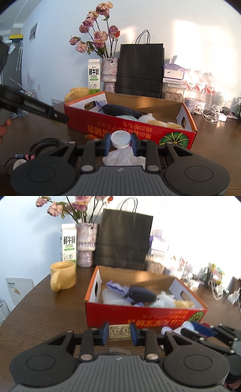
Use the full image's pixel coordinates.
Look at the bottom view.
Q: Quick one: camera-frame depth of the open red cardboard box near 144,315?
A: 23.0 centimetres
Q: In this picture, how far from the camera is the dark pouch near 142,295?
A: 27.4 centimetres
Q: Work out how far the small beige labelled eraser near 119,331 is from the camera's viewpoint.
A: 12.8 centimetres
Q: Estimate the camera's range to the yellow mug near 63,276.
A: 33.4 centimetres
